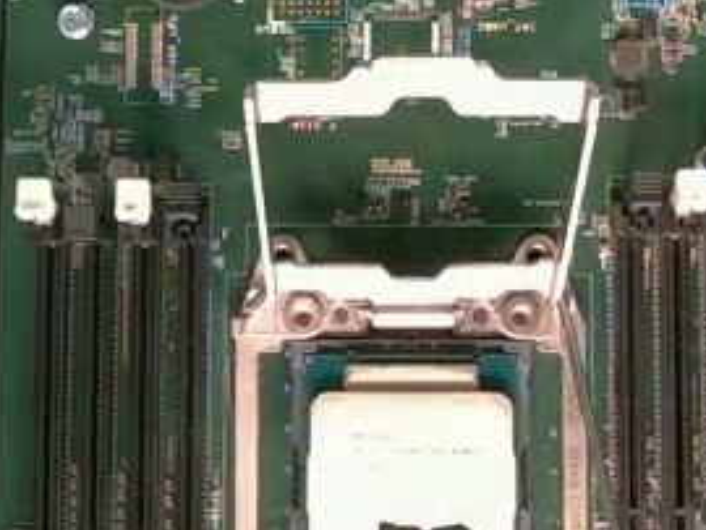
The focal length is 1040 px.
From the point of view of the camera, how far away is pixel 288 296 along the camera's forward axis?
0.731ft

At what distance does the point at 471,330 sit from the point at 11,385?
100mm

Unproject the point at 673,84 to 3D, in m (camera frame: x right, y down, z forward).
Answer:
(0.071, -0.040, 0.225)

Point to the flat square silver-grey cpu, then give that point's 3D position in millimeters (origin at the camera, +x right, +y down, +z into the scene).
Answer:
[414,460], at (13, 40, 221)

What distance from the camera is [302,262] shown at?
225 millimetres

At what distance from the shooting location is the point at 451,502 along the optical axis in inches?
8.72

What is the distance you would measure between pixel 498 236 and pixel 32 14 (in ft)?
0.377

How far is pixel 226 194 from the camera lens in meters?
0.228

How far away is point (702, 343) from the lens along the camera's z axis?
0.732 feet

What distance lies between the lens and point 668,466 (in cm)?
22.6

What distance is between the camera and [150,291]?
0.224m

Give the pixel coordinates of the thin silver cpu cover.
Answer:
(422, 92)

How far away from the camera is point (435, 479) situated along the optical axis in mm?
221

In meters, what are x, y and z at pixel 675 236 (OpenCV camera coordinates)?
(0.069, -0.006, 0.221)

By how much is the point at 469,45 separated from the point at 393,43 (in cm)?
1.7

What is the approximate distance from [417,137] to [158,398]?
0.079 m
